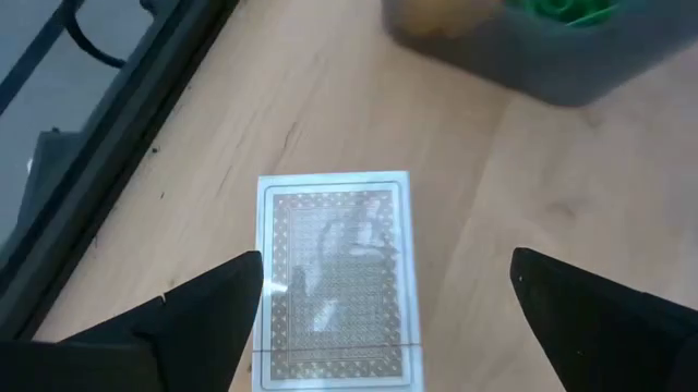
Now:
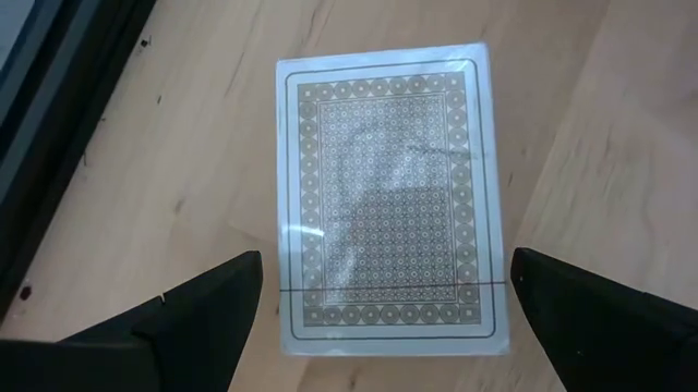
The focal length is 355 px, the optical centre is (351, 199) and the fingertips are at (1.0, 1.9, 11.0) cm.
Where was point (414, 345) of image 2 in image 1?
out of view
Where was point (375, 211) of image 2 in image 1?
[327, 290]
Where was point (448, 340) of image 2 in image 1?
[379, 389]
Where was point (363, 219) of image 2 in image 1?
[318, 296]
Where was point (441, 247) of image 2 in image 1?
[374, 318]
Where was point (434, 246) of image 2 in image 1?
[369, 317]
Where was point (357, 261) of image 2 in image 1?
[312, 328]
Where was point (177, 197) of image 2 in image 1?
[172, 274]
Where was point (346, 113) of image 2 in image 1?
[308, 217]
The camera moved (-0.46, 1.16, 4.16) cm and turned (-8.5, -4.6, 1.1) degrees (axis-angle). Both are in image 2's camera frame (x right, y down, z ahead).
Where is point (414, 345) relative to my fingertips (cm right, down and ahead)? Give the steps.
Match in image 1: out of view, so can't triangulate
Depth: about 9.8 cm
Right of the camera = (x - centre x) * depth / focal length = (414 - 351) * 9.8 / 355 = 1.7 cm
Down from the camera = (y - centre y) * depth / focal length = (345 - 199) * 9.8 / 355 = 4.0 cm
Offset = (right, down, depth) - fingertips = (1.7, 4.0, 9.8) - (1.0, 1.9, 11.0) = (0.7, 2.1, -1.2) cm
If I closed now, would that point be between the fingertips? maybe
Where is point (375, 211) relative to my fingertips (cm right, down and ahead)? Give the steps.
Match in image 1: (327, 290)
Lens distortion: small
With the camera's turn undone = (327, 290) rotated by (8.5, 4.6, -1.1) degrees = (357, 236)
Disparity in y = 236 - 211 = 25 px
Pixels from centre = 236 - 199 = 37 px
Depth = (focal length * move down - pixels from centre * move ahead) / disparity = (355 * 1.16 - 37 * 4.16) / 25 = (411.8 - 153.92) / 25 = 257.88 / 25 = 10.3 cm
Right of the camera = (x - centre x) * depth / focal length = (375 - 351) * 10.3 / 355 = 0.7 cm
Down from the camera = (y - centre y) * depth / focal length = (211 - 199) * 10.3 / 355 = 0.3 cm
Offset = (right, down, depth) - fingertips = (0.7, 0.3, 10.3) - (1.0, 1.9, 11.0) = (-0.3, -1.6, -0.7) cm
If I closed now, would that point be between the fingertips? maybe
